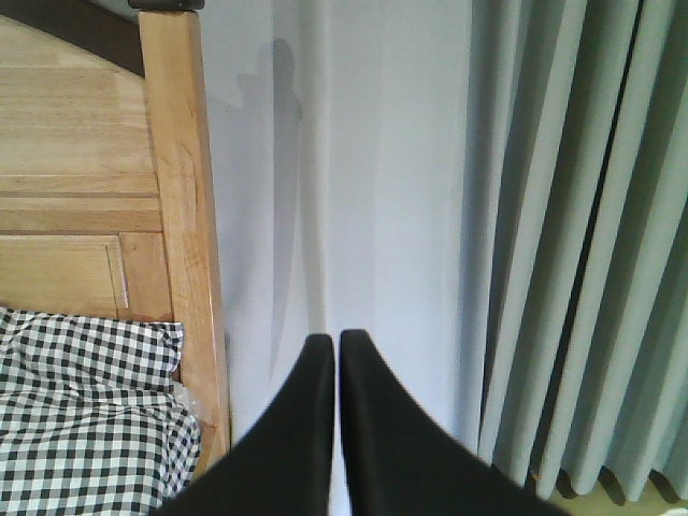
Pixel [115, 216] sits 73.9 centimeters from the camera.
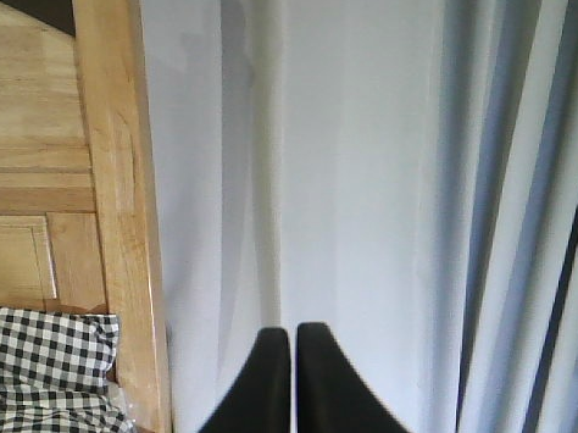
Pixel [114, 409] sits 76.7 centimeters from the camera.
